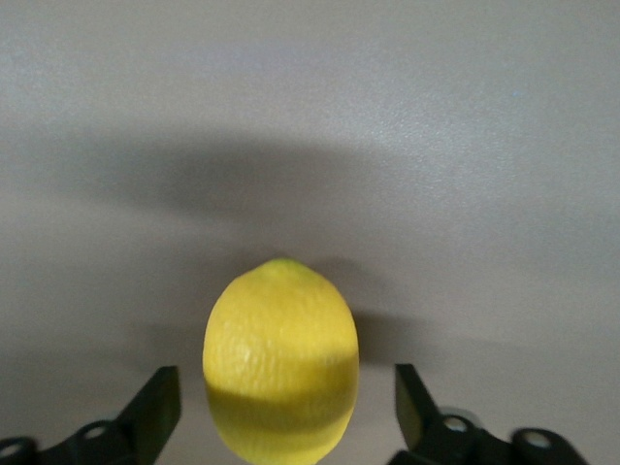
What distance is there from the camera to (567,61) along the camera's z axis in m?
0.135

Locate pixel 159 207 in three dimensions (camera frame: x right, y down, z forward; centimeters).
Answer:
(-6.1, -1.0, 15.2)

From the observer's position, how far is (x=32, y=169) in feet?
0.496

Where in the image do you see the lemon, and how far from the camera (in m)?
(282, 364), 0.123 m

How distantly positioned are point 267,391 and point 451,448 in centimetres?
5.7

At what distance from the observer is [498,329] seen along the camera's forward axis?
15.7 cm

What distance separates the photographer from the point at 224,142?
14.6 centimetres

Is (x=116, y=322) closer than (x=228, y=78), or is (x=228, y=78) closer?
(x=228, y=78)

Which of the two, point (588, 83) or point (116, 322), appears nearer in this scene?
point (588, 83)

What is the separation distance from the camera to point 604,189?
0.143m

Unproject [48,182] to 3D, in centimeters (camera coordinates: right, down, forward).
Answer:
(-10.6, -2.0, 15.2)

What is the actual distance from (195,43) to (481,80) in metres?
0.107

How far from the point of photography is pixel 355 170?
0.480 ft

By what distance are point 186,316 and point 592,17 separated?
0.637 ft

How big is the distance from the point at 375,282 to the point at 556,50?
109 mm

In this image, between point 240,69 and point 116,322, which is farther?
point 116,322

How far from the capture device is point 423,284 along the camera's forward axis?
0.154m

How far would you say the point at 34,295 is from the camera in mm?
163
